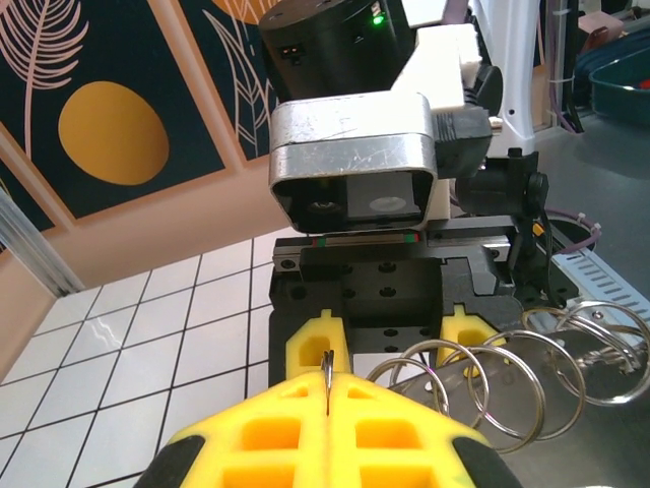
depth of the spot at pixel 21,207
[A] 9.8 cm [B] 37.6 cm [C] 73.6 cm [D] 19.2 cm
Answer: C
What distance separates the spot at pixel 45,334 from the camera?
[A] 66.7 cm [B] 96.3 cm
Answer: A
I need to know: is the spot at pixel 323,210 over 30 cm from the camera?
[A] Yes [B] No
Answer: B
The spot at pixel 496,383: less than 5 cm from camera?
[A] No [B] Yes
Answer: A
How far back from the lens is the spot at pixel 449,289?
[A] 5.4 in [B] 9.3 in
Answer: A
